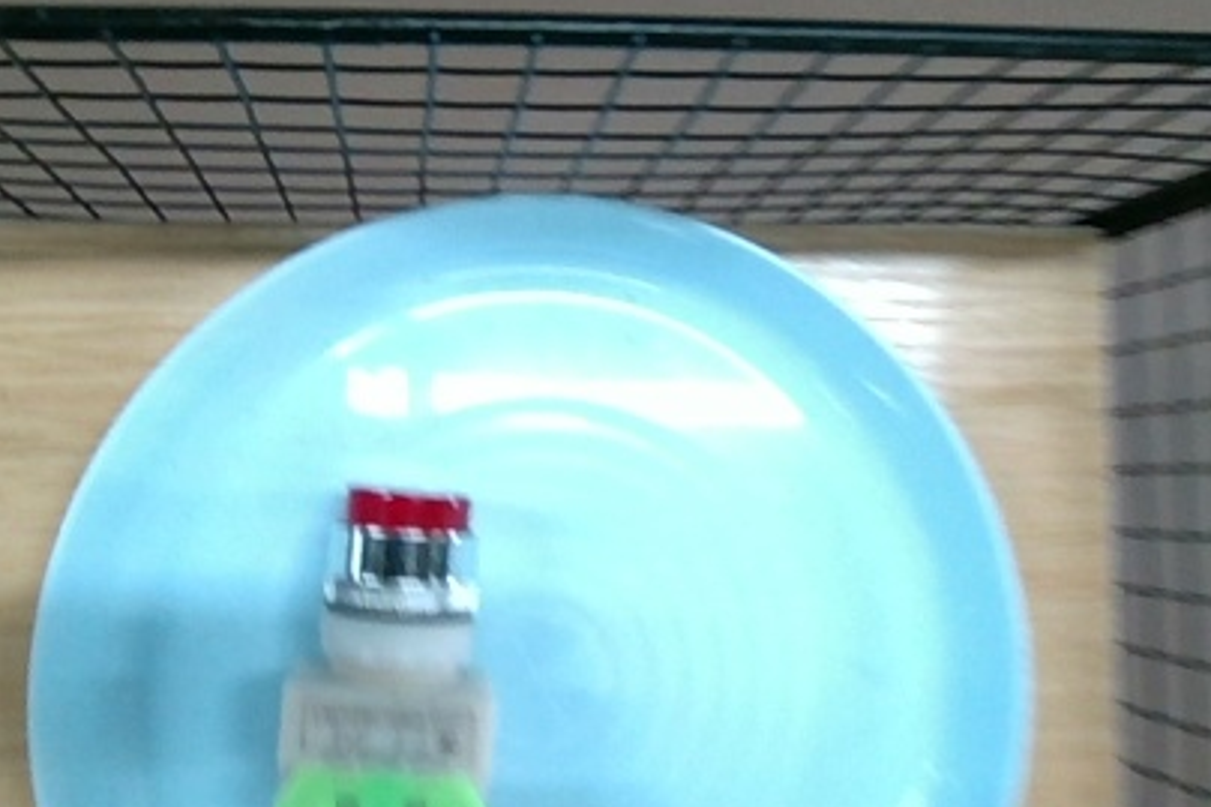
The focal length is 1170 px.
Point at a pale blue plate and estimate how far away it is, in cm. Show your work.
Position in the image: (753, 619)
Endpoints: (34, 667), (1026, 667)
Size in the image = 1026 - 34 = 992 px
Real size ≈ 19.5 cm
Depth = focal length * real size / size in the image = 1170 * 19.5 / 992 = 23.0 cm
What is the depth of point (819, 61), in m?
0.171
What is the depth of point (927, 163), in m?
0.227
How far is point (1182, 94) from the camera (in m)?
0.199
